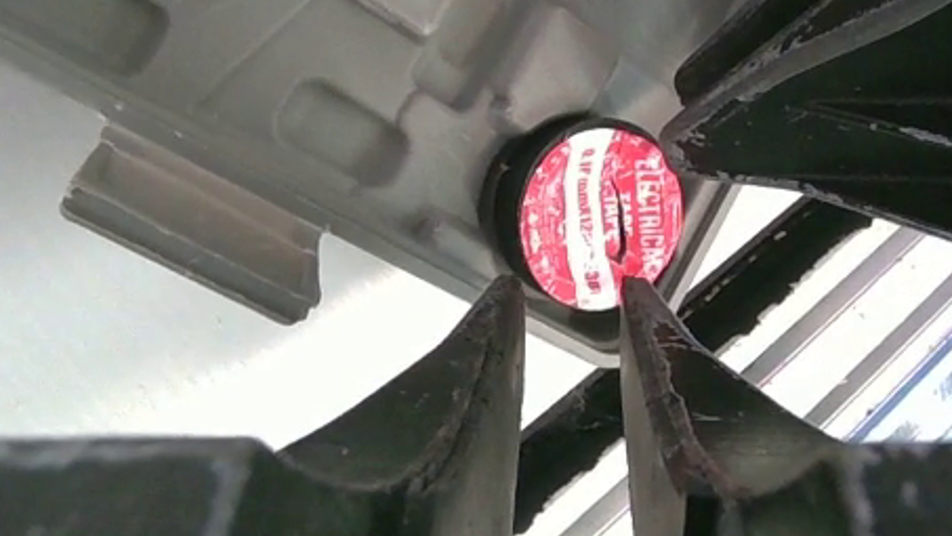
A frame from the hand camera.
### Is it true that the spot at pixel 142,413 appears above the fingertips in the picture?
nope

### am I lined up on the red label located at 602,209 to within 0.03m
yep

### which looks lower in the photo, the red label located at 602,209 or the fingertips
the fingertips

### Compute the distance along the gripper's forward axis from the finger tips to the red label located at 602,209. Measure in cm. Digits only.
3.3

